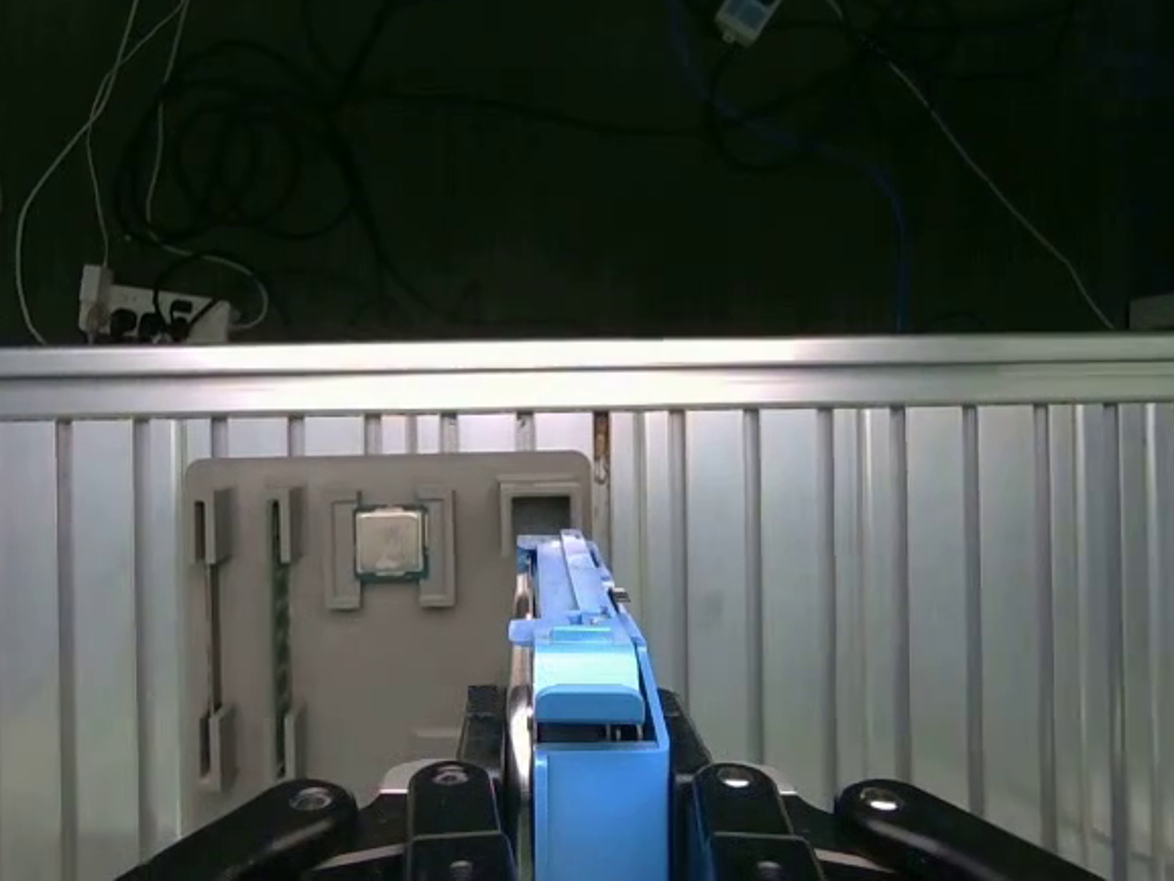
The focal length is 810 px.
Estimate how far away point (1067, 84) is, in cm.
129.0
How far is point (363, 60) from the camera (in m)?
1.25
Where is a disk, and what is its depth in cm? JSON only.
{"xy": [570, 609], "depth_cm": 16.6}
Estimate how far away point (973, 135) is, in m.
1.28
